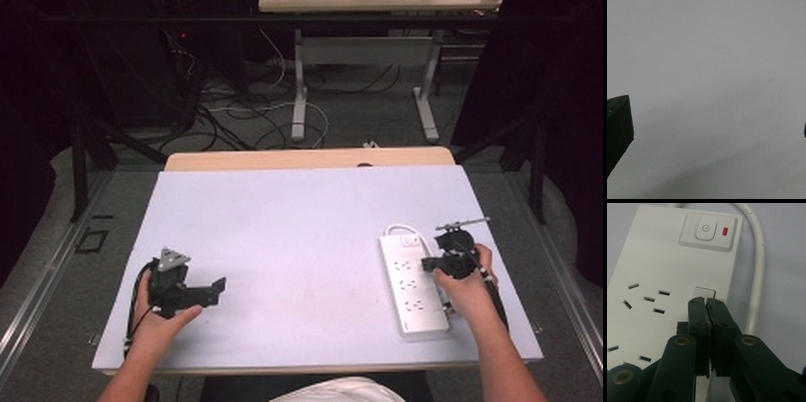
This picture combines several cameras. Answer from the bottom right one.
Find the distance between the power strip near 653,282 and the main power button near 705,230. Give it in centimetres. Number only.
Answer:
5.2
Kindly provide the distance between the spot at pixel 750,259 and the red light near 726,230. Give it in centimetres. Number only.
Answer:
3.5
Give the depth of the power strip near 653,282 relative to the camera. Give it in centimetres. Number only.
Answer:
12.2
